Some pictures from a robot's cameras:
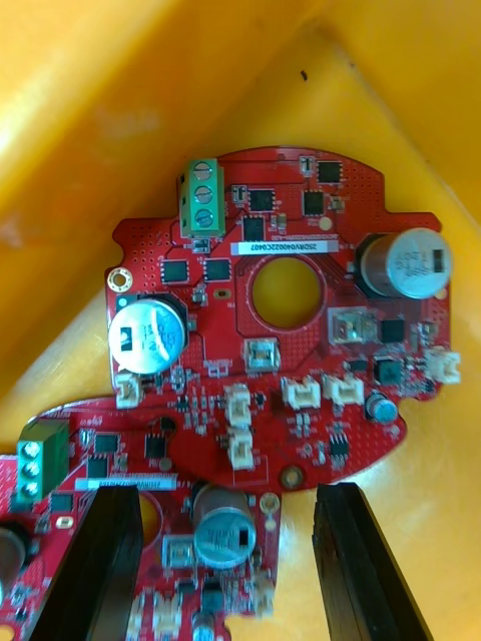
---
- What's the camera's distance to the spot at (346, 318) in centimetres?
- Around 10.4 centimetres.
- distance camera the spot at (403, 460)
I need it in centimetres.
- Around 12.8 centimetres.
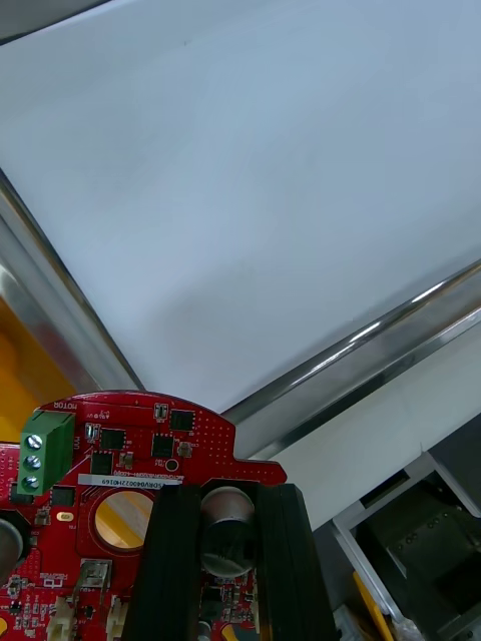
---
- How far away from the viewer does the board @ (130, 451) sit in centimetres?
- Around 11.1 centimetres.
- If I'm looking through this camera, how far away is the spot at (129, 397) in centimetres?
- Around 11.1 centimetres.
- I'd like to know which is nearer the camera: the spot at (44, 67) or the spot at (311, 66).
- The spot at (44, 67).
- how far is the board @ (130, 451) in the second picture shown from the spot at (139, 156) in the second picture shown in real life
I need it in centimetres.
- Around 14.0 centimetres.
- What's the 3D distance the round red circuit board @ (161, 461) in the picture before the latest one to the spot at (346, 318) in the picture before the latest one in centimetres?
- Around 6.5 centimetres.
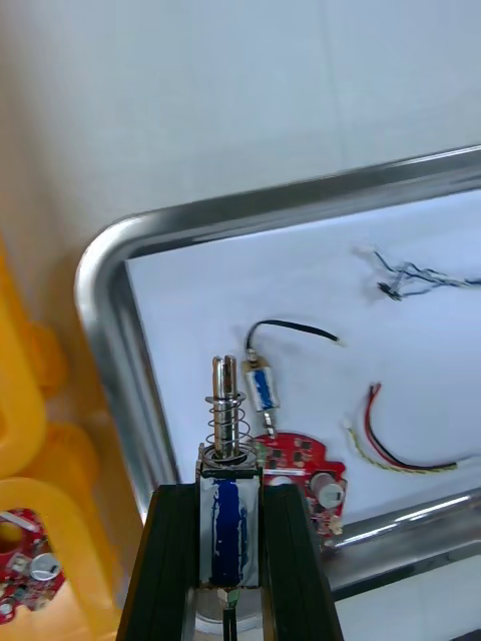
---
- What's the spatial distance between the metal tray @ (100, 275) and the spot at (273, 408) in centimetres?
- Around 12.6 centimetres.
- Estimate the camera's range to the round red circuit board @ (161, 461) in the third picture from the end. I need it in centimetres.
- Around 11.2 centimetres.
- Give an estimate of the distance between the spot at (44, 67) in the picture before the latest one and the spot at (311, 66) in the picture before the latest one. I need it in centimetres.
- Around 12.8 centimetres.
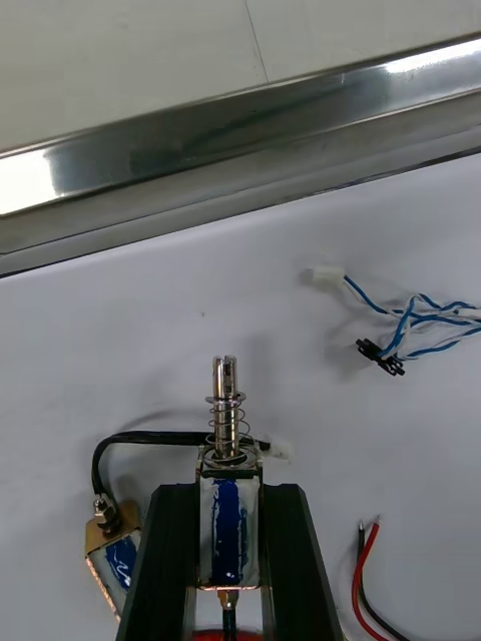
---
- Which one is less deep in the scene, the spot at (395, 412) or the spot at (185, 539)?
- The spot at (185, 539).
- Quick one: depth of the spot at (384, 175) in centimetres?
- Around 11.5 centimetres.
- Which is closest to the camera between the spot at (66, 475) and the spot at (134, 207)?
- The spot at (134, 207).
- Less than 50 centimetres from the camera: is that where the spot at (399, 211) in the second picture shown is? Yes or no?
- Yes.
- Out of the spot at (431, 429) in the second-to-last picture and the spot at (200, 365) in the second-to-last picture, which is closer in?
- The spot at (200, 365) in the second-to-last picture.
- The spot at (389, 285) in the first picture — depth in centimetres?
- Around 9.2 centimetres.
